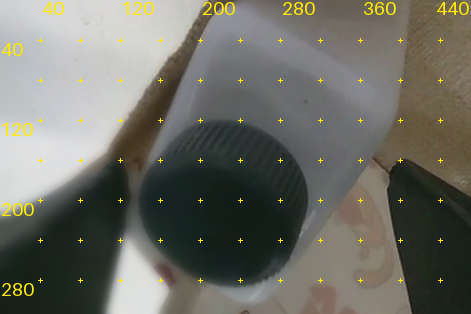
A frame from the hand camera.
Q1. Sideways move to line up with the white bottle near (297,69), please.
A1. 8 mm to the right

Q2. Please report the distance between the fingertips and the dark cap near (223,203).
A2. 41 mm

